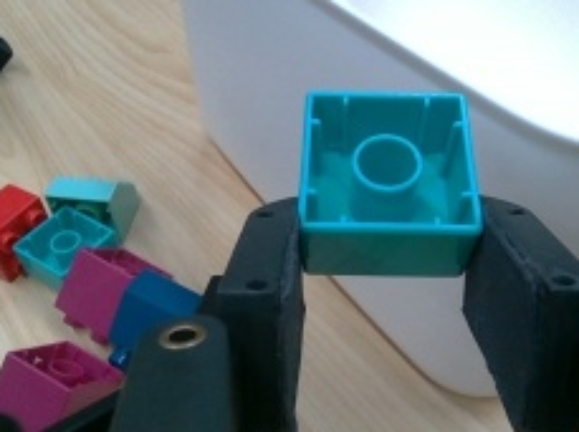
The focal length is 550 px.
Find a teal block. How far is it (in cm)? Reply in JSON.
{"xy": [388, 203], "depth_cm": 9.8}
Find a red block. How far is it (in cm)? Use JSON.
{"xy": [11, 210], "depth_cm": 24.9}
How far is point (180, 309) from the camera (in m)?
0.219
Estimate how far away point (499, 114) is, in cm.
13.1
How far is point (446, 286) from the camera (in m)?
0.187
